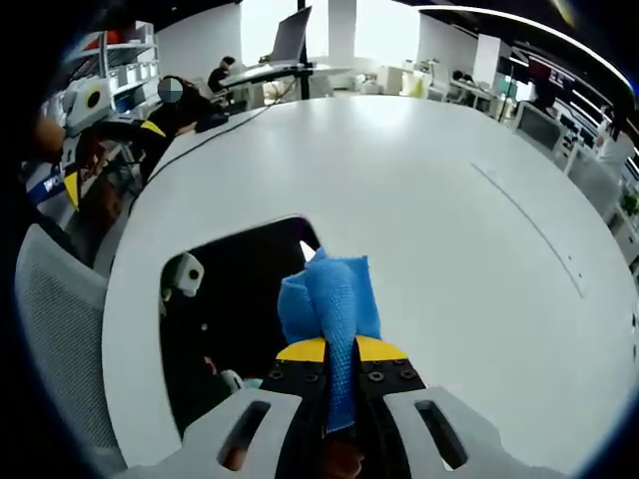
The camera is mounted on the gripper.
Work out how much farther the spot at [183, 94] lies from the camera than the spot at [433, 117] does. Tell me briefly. Approximately 364 mm.
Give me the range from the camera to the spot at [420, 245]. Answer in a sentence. That's 180 mm.
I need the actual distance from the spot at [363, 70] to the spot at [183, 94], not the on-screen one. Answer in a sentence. My estimate is 4154 mm.
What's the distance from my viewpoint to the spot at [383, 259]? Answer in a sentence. The spot at [383, 259] sits about 172 mm away.
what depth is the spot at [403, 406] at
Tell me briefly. Looks like 50 mm.
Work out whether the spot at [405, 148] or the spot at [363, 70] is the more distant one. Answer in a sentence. It would be the spot at [363, 70].
